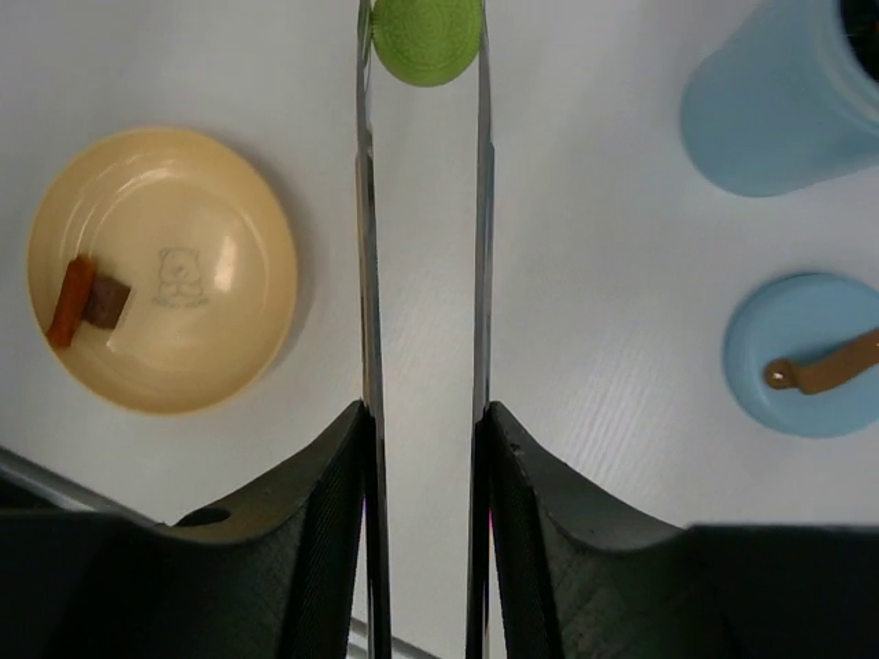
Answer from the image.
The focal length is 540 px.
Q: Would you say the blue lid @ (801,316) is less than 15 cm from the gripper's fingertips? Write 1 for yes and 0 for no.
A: 0
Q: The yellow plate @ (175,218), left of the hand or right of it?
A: My answer: left.
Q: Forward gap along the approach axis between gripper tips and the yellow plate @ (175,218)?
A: 9.1 in along the approach axis.
